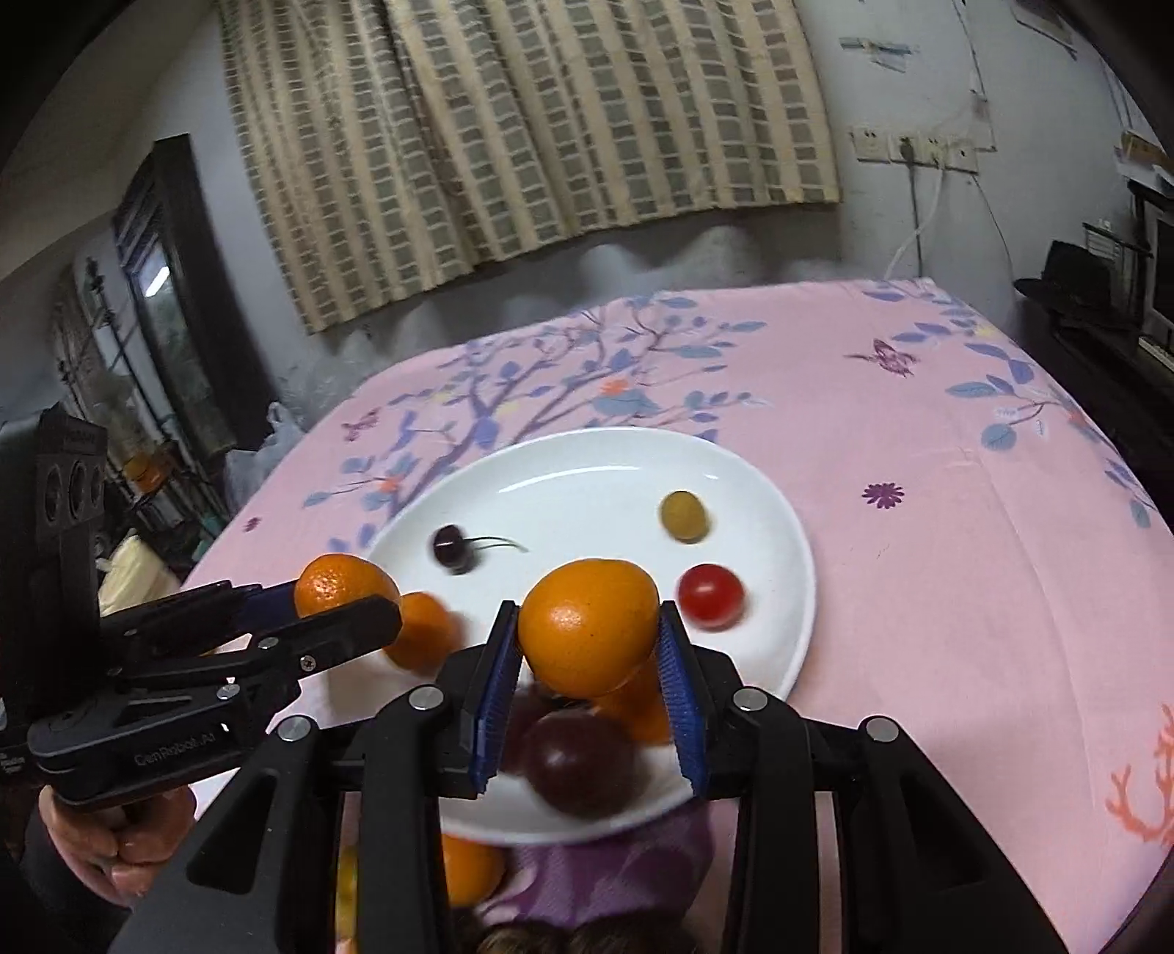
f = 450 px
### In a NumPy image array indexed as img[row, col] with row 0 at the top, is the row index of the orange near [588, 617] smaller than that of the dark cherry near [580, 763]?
yes

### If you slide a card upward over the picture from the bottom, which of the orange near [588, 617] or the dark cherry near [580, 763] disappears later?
the orange

